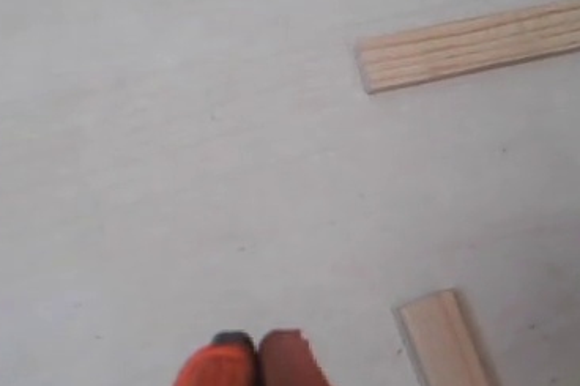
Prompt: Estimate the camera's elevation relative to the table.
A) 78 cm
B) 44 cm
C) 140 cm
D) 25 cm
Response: D

